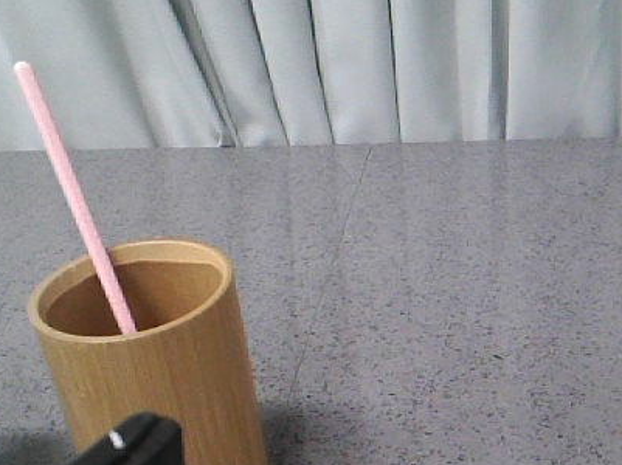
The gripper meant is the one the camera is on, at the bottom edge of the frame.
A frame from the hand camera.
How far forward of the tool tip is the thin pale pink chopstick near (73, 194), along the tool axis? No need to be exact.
23 cm

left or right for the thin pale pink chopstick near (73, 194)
left

